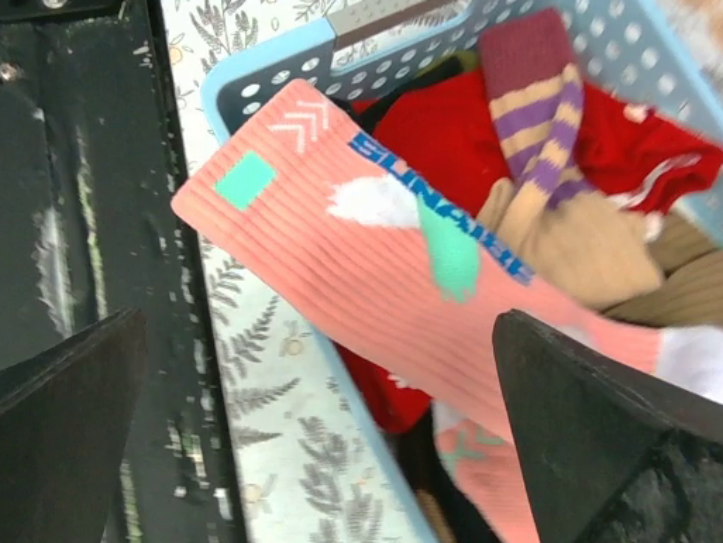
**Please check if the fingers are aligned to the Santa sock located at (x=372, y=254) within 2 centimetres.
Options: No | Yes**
No

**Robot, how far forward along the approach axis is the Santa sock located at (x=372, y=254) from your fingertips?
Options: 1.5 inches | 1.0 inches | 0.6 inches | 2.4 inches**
2.4 inches

